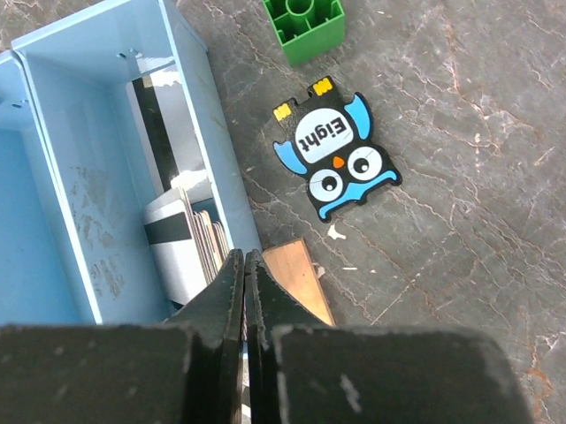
(1) Compute the depth of the point at (306, 185) in camera coordinates. Report lengths in m.
Solution: Around 0.211 m.
(2) Which lies at a shorter distance from the camera: the point at (348, 238) or the point at (210, 260)?
Solution: Going with the point at (210, 260).
(3) What's the depth of the point at (369, 32) in this frame, in m?
Solution: Close to 0.217 m.
(4) From where this photo was taken, how far away is the point at (382, 161), in m?
Solution: Approximately 0.205 m.
